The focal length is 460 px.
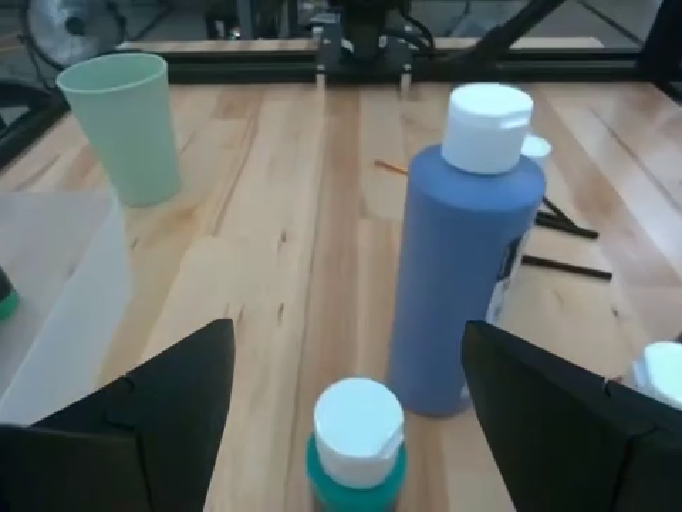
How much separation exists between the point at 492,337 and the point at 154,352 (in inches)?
9.19

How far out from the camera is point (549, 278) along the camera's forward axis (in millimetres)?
324

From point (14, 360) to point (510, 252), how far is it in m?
0.287

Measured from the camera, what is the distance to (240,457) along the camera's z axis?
0.743ft

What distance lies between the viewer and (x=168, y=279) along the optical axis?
0.323 meters

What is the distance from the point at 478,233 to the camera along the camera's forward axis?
165 millimetres

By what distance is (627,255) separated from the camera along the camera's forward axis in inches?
13.46

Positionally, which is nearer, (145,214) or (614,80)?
(145,214)

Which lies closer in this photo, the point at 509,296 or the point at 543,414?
the point at 543,414

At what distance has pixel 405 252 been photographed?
193 millimetres

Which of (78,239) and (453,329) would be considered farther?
(78,239)

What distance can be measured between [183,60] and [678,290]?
619 millimetres

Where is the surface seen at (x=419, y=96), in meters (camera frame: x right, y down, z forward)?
(0.094, -0.192, 0.559)

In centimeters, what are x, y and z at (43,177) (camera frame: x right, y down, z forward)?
(-28.9, -7.7, 43.1)

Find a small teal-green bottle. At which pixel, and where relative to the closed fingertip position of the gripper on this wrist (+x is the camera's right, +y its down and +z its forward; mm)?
(357, 448), offset (0, 35, 21)

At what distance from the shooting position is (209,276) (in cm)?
32.5

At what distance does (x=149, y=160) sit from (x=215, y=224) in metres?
0.076

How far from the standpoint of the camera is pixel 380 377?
26.3 cm
